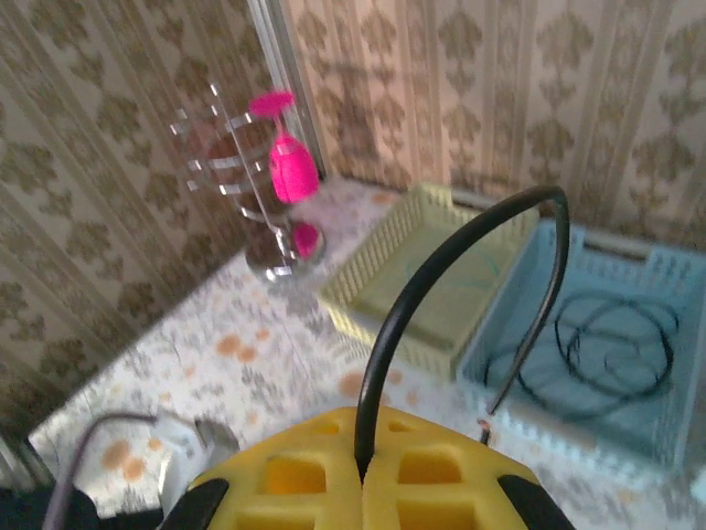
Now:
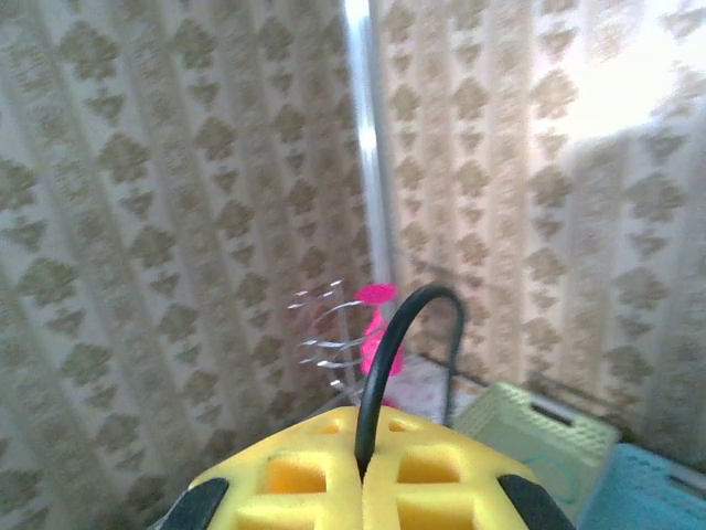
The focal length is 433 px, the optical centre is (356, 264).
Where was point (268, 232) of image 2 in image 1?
[116, 36]
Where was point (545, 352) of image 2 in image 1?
[467, 144]
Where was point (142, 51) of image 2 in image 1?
out of view
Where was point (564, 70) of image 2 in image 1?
out of view
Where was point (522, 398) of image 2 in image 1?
[447, 199]
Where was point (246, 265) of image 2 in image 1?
[99, 84]
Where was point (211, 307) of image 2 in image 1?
[67, 143]
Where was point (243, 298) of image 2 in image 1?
[108, 129]
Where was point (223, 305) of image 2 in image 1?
[83, 139]
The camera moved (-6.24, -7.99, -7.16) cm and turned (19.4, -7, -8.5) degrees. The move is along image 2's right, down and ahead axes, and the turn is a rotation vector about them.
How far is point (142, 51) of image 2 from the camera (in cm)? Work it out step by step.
In image 1: out of view, so can't triangulate
Depth by eye ≈ 58.2 cm
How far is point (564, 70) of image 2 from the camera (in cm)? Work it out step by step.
In image 1: out of view, so can't triangulate
Depth by eye ≈ 58.8 cm
